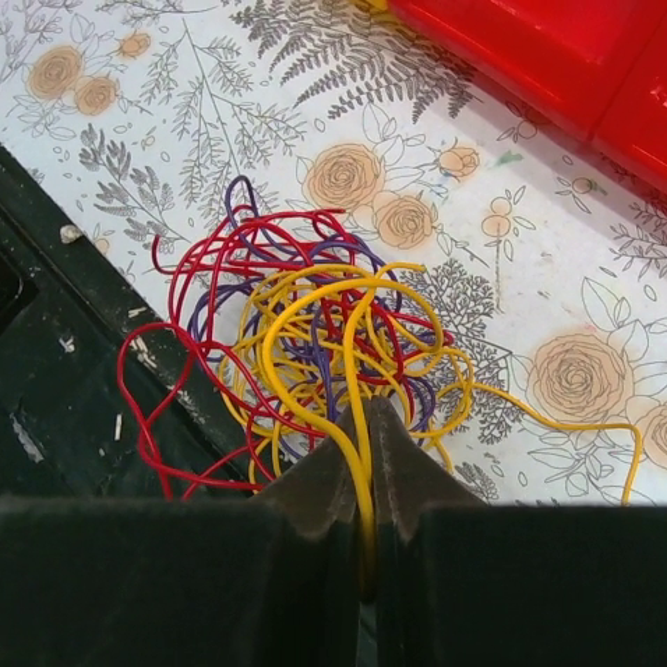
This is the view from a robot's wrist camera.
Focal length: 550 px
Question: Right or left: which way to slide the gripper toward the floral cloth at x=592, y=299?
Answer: Right

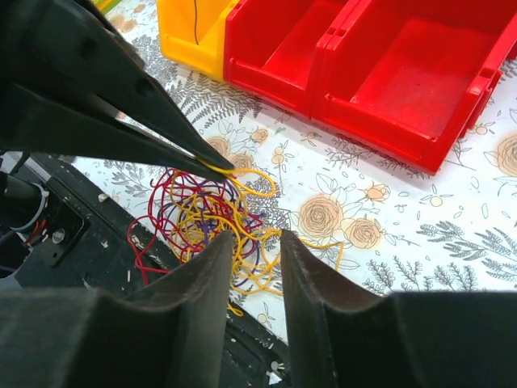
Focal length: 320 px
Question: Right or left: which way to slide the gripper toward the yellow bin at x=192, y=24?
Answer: Left

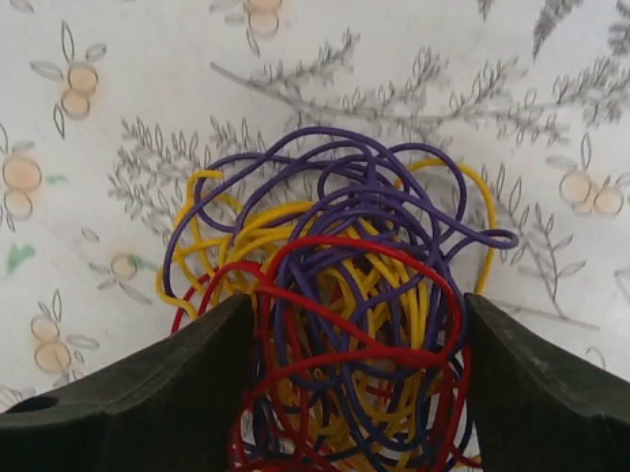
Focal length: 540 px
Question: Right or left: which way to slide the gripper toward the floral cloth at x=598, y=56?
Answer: Right

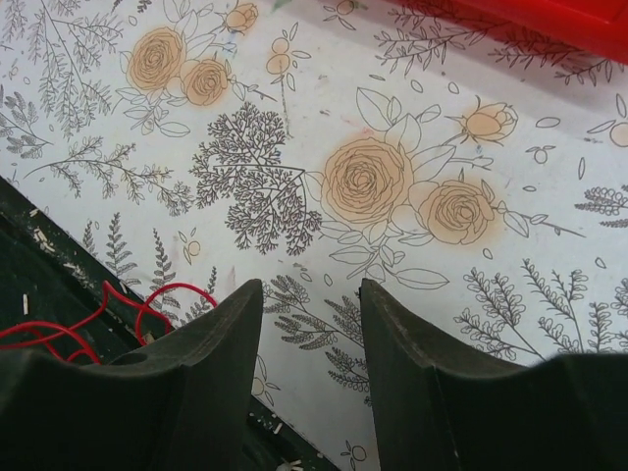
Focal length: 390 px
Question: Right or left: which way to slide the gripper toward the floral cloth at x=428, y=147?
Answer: Right

